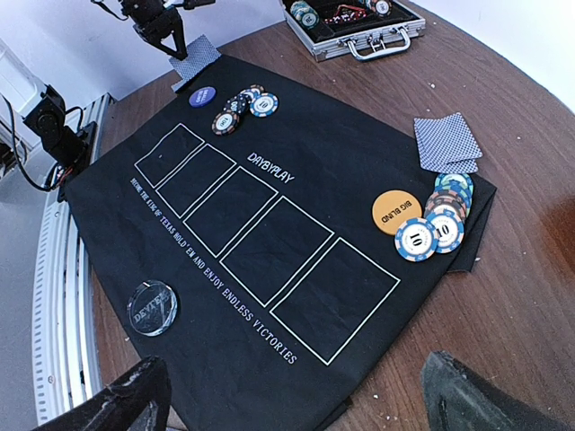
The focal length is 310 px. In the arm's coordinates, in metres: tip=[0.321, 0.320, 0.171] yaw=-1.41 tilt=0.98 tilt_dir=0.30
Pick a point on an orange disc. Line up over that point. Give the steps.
Orange disc: pixel (396, 206)
Where the gripper would land: (335, 380)
Gap right in the image: about 0.071 m
Gap up in the image: about 0.153 m
Image right, in the arm's axes = (cos(yaw), sin(yaw)) = (cos(-1.41), sin(-1.41)) = (0.160, -0.987)
Image up, in the arm's axes = (-sin(yaw), cos(yaw)) = (0.987, 0.160)
Move = gap right * image right + gap up * image up = 0.071 * (0.160, -0.987) + 0.153 * (0.987, 0.160) = (0.162, -0.046) m
Target = tip + move = (0.321, 0.320) + (0.162, -0.046) = (0.483, 0.274) m
Distance to move = sqrt(0.162^2 + (-0.046)^2) = 0.168 m
Lined up before moving (within 0.02 m)? 0.168 >= 0.02, so no
